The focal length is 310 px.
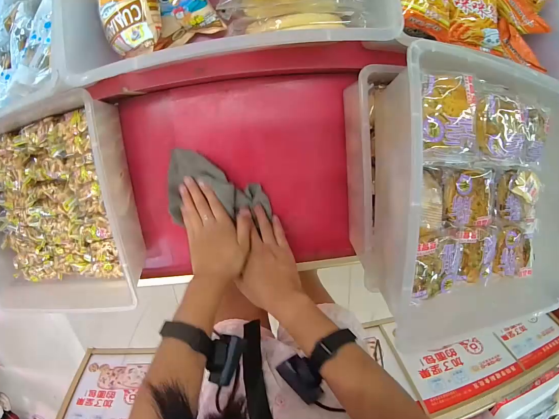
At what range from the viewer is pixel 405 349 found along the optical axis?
122.6 centimetres

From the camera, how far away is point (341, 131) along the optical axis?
0.466 metres

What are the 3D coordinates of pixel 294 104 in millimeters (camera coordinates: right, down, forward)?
(22, -156, 444)

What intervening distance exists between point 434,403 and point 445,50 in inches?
47.33

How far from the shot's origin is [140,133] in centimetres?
43.9

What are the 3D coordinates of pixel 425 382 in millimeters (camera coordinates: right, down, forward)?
(598, 685, 1018)

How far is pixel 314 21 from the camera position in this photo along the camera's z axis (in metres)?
0.262

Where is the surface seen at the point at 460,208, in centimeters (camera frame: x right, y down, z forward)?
(22.4, -0.4, 34.1)

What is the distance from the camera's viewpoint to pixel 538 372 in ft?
2.832

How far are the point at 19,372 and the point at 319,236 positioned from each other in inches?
92.12

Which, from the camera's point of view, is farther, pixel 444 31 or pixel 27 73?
pixel 444 31

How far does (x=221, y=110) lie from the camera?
17.36 inches

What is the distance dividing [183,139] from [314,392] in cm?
40.3

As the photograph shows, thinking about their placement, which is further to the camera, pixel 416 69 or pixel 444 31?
pixel 444 31

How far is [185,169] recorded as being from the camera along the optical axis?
457mm

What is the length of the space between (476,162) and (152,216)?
472 millimetres

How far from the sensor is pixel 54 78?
0.662ft

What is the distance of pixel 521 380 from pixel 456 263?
3.801 feet

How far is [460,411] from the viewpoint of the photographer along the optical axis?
0.823 metres

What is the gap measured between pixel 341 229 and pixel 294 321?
0.191 m
